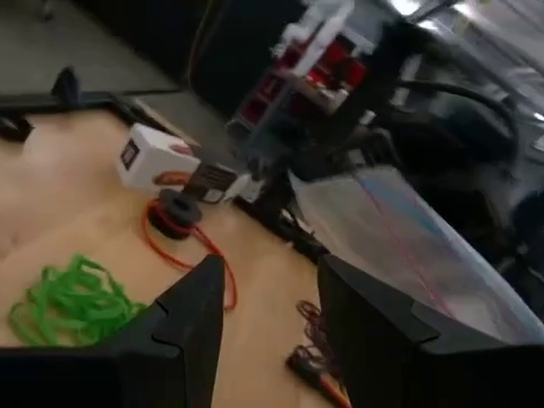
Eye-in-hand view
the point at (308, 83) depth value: 2.73 metres.
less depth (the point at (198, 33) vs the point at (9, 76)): The point at (9, 76).
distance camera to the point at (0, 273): 0.27 metres.
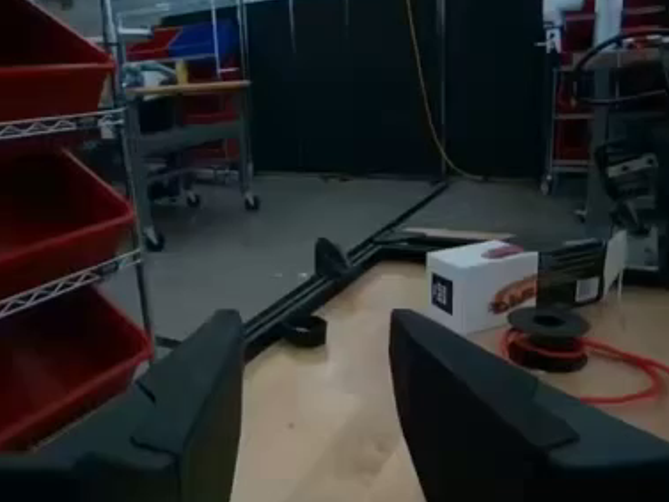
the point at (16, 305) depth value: 1.05 metres.
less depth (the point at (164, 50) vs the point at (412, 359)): The point at (412, 359).
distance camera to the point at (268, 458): 0.40 metres.
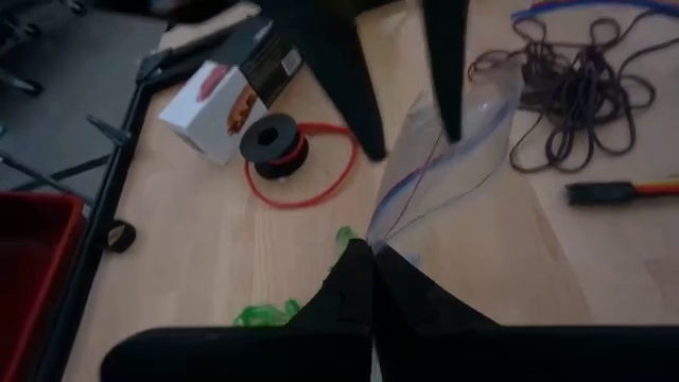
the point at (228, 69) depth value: 0.39 metres.
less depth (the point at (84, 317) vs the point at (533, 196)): The point at (533, 196).
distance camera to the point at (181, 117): 0.37 metres.
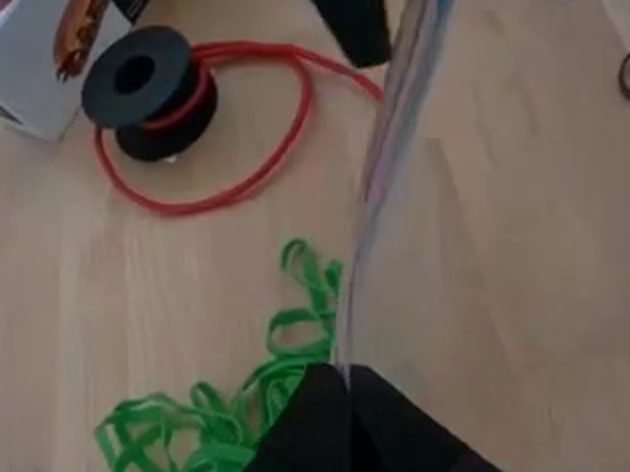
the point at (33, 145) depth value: 0.41 metres.
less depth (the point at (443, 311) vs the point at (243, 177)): The point at (443, 311).
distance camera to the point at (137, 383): 0.30 metres.
